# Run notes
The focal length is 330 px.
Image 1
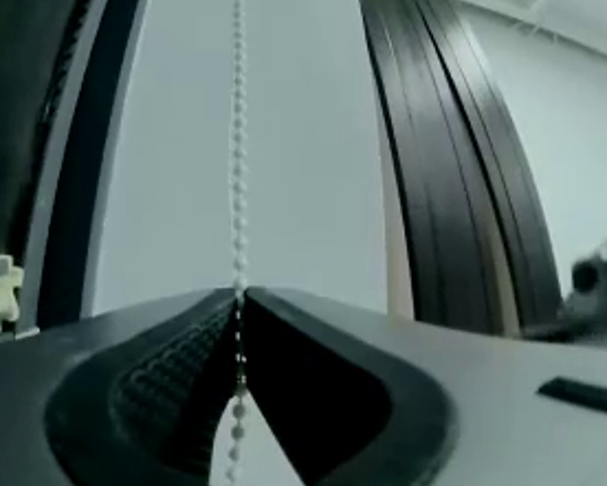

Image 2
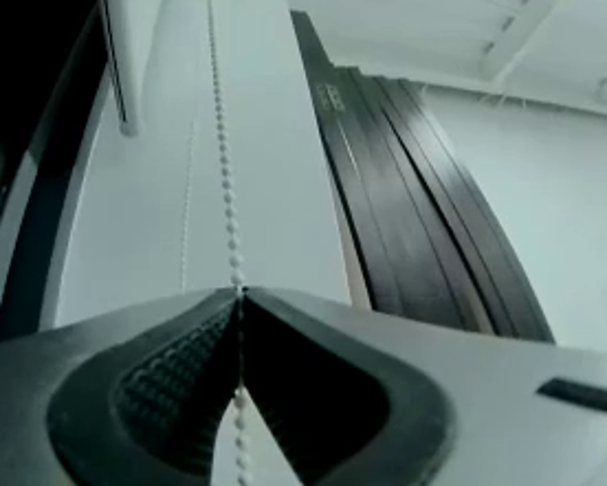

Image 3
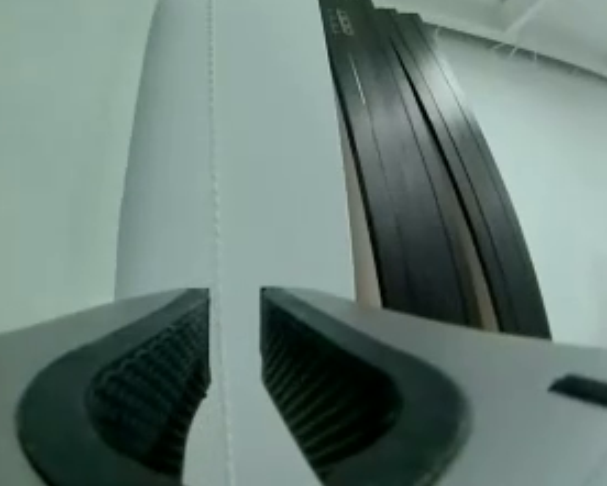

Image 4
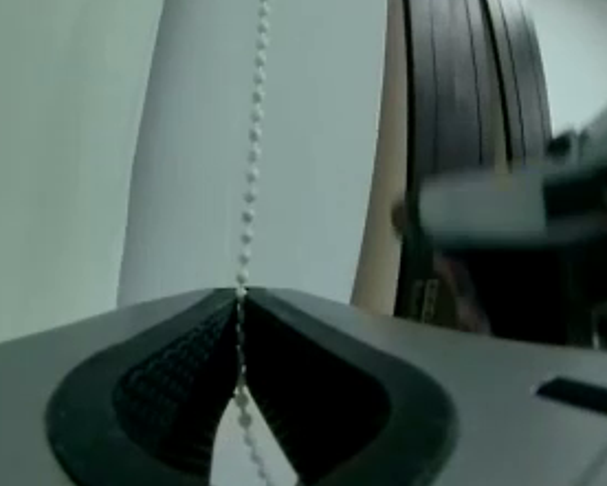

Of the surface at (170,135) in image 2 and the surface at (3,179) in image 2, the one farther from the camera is the surface at (170,135) in image 2.
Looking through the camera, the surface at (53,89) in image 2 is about 21.4 centimeters away.
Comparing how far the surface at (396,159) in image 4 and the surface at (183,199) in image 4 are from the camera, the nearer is the surface at (183,199) in image 4.
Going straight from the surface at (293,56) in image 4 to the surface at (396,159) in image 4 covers 18.5 centimeters.
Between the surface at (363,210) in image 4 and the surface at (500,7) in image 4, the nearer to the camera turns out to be the surface at (363,210) in image 4.
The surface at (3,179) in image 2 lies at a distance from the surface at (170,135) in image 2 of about 16.8 centimeters.
